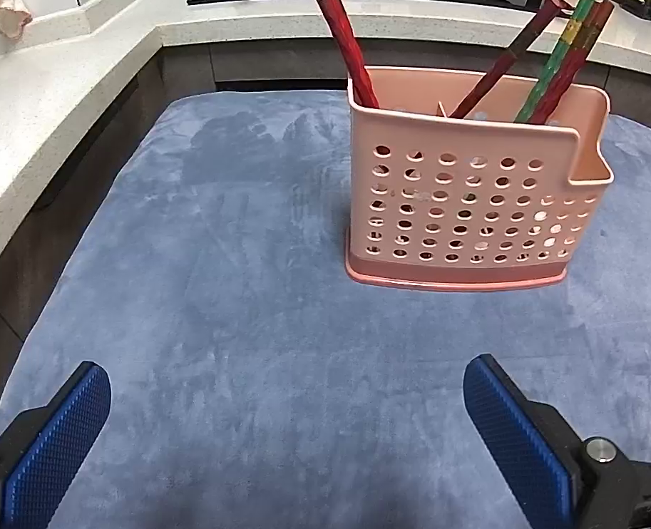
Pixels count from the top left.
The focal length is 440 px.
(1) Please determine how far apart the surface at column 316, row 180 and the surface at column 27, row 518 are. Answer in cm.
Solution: approximately 37.9 cm
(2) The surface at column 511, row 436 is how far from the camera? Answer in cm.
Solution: approximately 8.9 cm
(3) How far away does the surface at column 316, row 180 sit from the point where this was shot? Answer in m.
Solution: approximately 0.412 m
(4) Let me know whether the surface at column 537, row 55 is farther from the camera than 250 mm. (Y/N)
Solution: Y
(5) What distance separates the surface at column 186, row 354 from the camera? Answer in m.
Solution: approximately 0.294 m
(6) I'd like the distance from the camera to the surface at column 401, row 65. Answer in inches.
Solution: approximately 25.7 in
